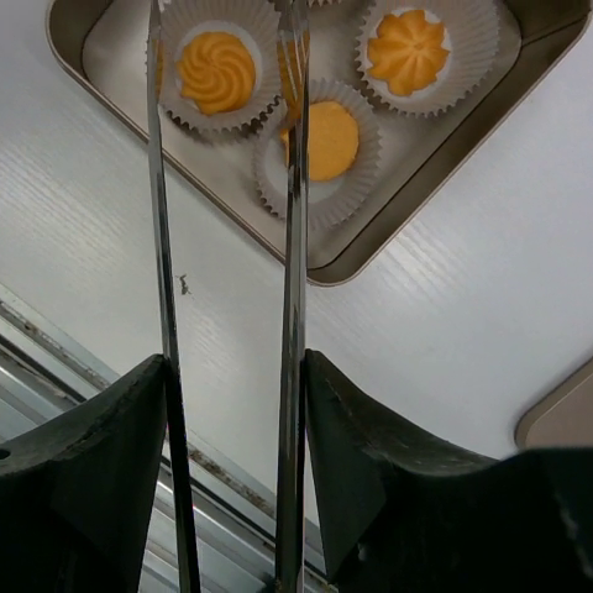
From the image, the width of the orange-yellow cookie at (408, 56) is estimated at 1.6 inches.
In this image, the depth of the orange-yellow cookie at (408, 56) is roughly 10.1 inches.
